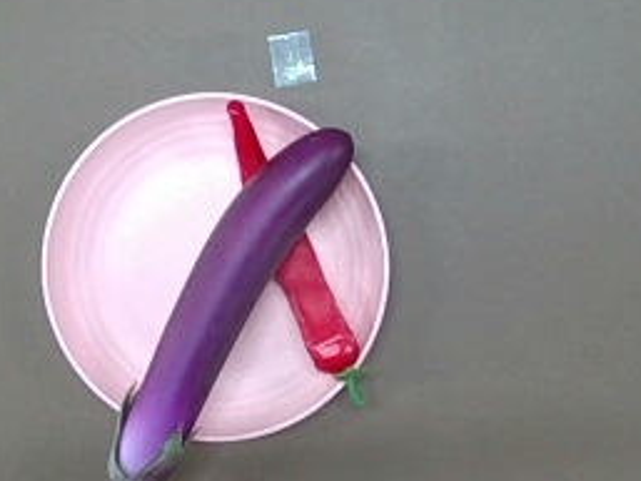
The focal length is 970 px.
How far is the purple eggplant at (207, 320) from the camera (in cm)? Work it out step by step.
Physical size ≈ 3.6 cm
Endpoints: (176, 302), (234, 336)
Size in pixels = sqrt((234 - 176)^2 + (336 - 302)^2) = 67 px
Distance = focal length * physical size / size in pixels = 970 * 3.6 / 67 = 52.1 cm
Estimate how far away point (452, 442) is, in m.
0.570
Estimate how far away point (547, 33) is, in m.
0.553
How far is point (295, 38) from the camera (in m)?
0.562
